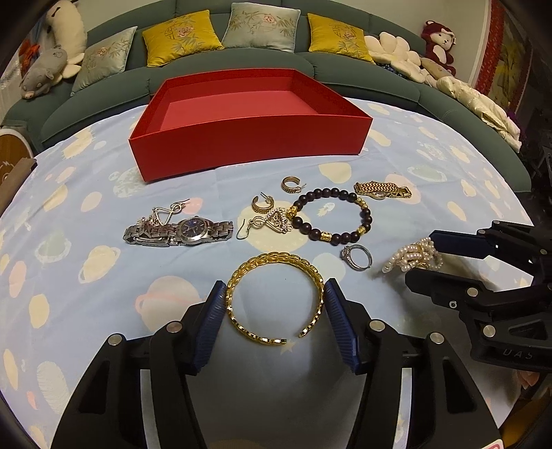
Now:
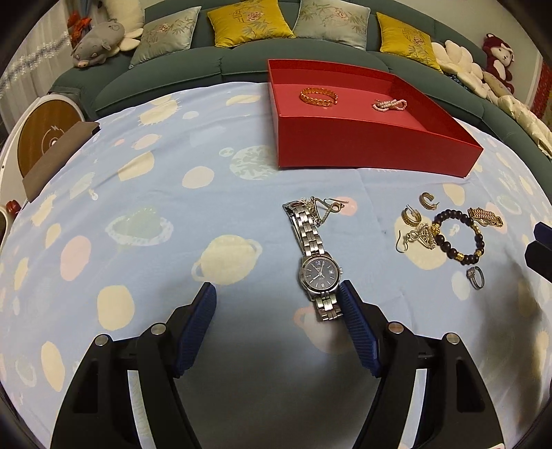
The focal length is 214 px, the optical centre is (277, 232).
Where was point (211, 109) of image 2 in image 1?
[115, 137]
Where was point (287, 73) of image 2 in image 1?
[184, 89]
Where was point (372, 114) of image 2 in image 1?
[259, 112]
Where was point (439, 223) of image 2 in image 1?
[299, 205]
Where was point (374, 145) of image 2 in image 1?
[223, 142]
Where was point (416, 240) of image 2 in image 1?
[264, 225]
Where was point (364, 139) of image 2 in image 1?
[209, 139]
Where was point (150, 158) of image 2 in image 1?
[65, 189]
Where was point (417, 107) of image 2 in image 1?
[311, 95]
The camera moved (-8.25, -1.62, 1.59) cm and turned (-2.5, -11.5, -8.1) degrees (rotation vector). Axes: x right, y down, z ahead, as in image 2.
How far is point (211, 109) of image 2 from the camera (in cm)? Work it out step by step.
Same point in image 1: (115, 137)
Lens distortion: too large to triangulate
Estimated depth ≈ 25.3 cm
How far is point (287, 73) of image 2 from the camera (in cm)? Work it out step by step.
Same point in image 1: (184, 89)
Lens distortion: too large to triangulate
Estimated depth ≈ 28.3 cm
